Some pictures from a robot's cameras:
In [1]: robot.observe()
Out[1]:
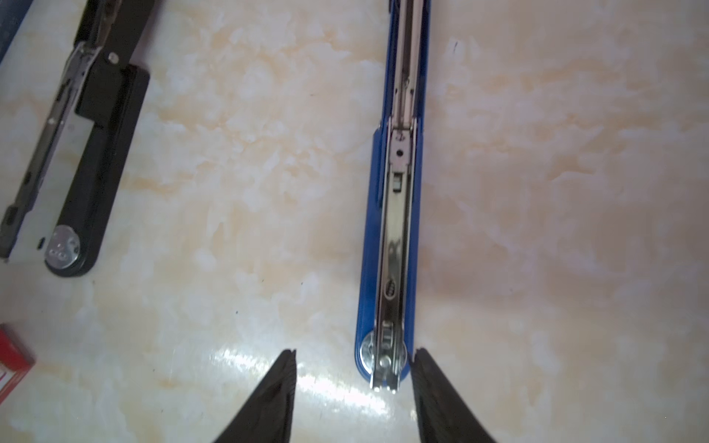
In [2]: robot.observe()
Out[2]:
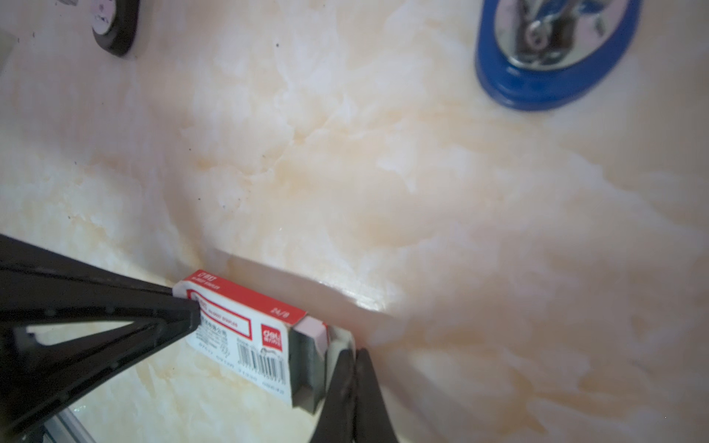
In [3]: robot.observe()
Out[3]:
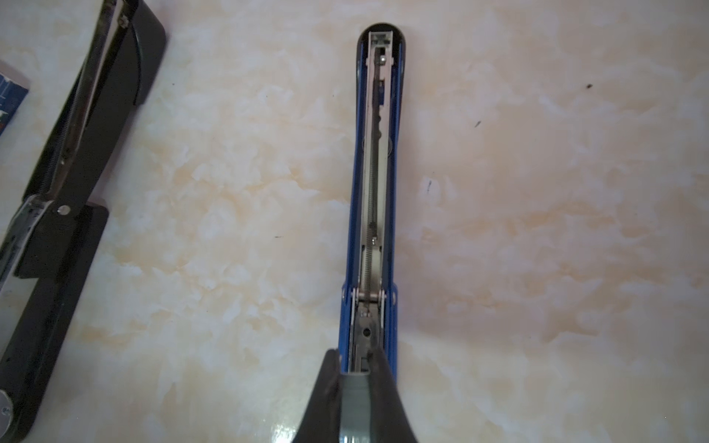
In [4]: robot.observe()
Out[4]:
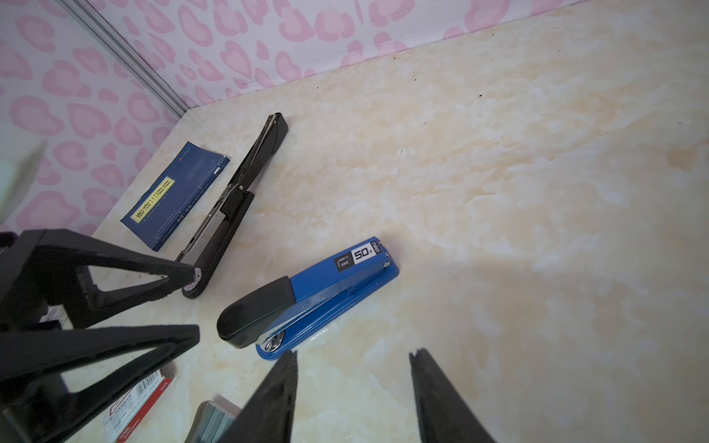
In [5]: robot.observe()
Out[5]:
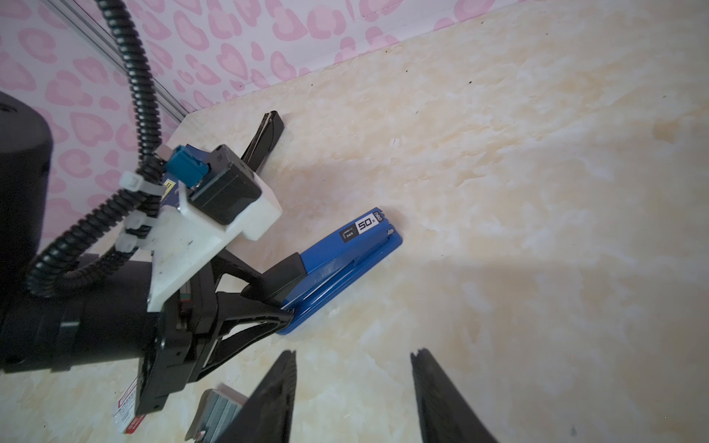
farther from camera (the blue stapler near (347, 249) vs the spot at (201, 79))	The spot at (201, 79)
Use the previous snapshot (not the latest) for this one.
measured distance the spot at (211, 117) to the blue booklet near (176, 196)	25 centimetres
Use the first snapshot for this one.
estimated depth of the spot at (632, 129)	15 centimetres
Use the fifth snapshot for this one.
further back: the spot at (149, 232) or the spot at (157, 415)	The spot at (157, 415)
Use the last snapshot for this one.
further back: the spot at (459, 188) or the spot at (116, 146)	The spot at (116, 146)
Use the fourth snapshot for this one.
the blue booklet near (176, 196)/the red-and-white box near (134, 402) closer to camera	The red-and-white box
